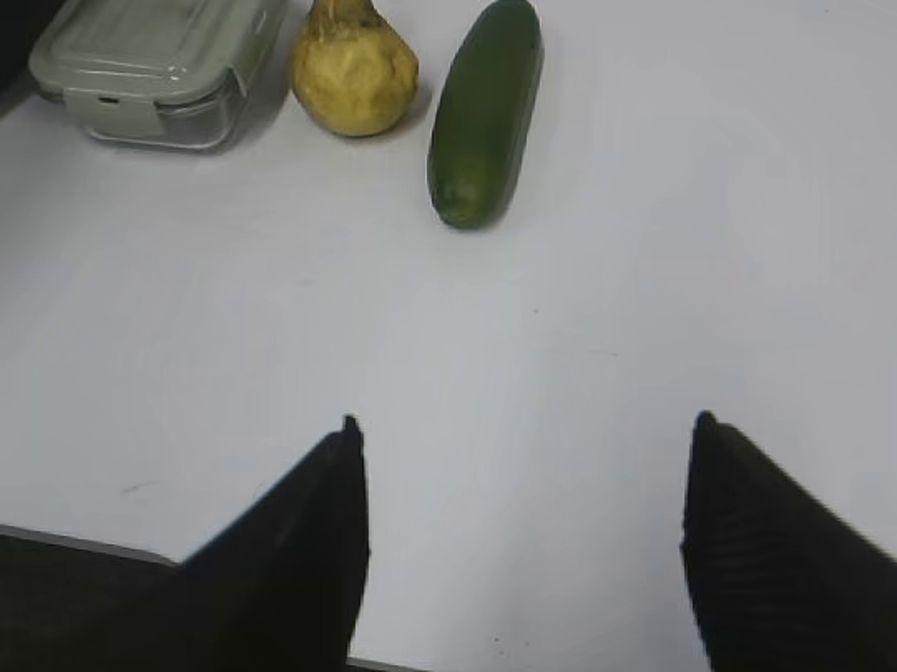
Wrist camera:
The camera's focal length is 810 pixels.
How wide does the pear measure (inches)? Number only.
2.4
I'm wondering how far the lunch box at pixel (163, 38) is from the cucumber at pixel (485, 105). Measure in inches. Number only.
6.4
